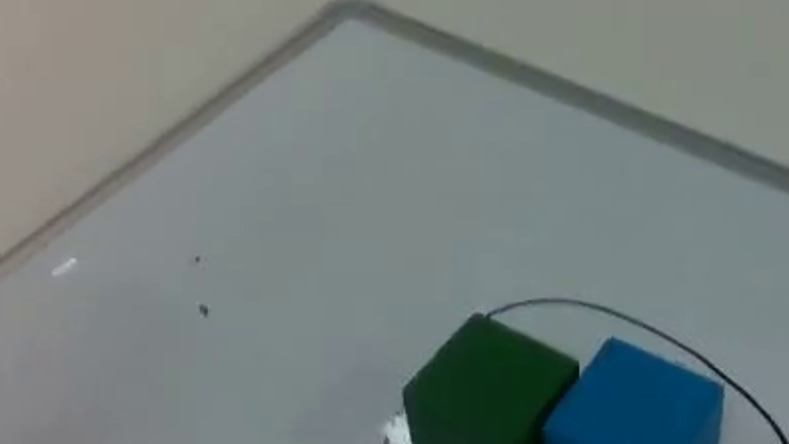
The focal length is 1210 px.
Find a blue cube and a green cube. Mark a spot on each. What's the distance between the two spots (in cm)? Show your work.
Blue cube: pixel (632, 435), depth ≈ 43.6 cm
Green cube: pixel (480, 401), depth ≈ 45.3 cm
Gap across the image ≈ 5.6 cm
Depth gap = 45.3 − 43.6 = 1.7 cm
Distance = √(gap across the image² + depth gap²) = √(5.6² + 1.7²) = 5.9 cm
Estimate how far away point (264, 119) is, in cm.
66.0
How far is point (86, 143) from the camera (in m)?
0.657
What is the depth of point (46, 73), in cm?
70.0
